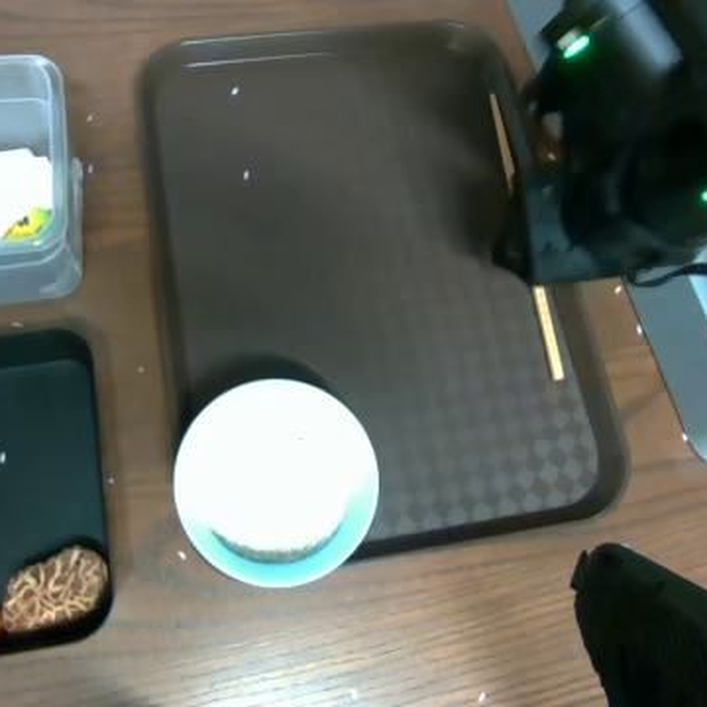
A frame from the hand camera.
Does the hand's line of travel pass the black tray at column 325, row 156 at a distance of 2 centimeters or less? No.
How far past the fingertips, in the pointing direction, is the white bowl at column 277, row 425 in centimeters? Approximately 27.6 centimeters.
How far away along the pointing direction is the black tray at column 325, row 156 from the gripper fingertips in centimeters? Approximately 44.2 centimeters.
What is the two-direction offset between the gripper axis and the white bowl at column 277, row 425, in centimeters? Left by 0.1 centimeters / down by 14.8 centimeters.
